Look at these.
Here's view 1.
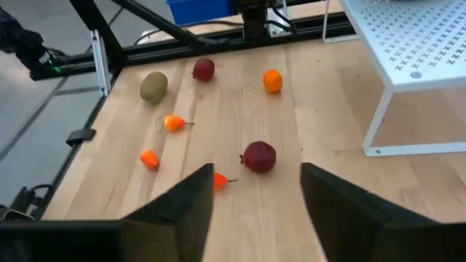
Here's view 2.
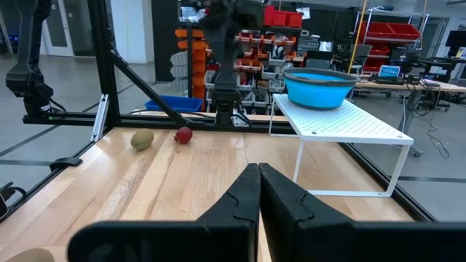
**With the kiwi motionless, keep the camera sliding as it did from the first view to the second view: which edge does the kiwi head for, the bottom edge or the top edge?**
the bottom edge

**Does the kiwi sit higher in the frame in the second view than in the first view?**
no

